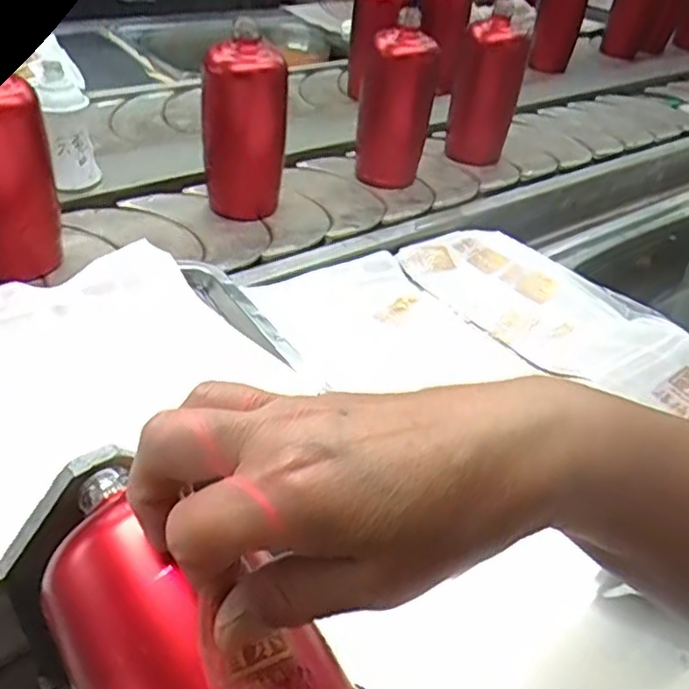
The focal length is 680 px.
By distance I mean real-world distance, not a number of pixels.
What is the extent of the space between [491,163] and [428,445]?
0.80 metres

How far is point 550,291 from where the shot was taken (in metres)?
0.68

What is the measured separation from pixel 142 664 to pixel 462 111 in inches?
33.31

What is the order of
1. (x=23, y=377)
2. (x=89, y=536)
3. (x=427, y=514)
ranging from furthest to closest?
(x=23, y=377), (x=89, y=536), (x=427, y=514)

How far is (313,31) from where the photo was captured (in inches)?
61.32

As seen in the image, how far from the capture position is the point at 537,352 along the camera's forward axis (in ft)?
1.98

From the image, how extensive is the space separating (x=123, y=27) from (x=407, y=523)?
1466 mm

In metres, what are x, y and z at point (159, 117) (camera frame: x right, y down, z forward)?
(-0.260, -0.319, 0.950)

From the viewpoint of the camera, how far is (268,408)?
8.67 inches

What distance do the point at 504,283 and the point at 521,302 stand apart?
0.115 feet

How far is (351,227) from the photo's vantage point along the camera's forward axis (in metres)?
0.73

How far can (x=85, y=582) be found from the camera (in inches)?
9.93

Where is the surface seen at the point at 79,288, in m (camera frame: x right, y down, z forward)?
(-0.209, -0.044, 0.533)

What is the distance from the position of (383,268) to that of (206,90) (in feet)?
0.81

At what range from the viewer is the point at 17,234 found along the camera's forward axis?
577mm

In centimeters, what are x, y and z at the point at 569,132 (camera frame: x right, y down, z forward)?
(39.1, -36.8, 117.8)

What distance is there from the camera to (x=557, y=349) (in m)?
0.60

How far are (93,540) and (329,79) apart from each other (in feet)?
3.28

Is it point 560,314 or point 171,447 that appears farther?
point 560,314

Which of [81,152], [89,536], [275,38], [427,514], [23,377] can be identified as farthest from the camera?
[275,38]

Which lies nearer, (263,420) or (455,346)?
(263,420)

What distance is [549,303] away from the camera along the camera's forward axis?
2.197 feet

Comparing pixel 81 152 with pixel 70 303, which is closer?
pixel 70 303
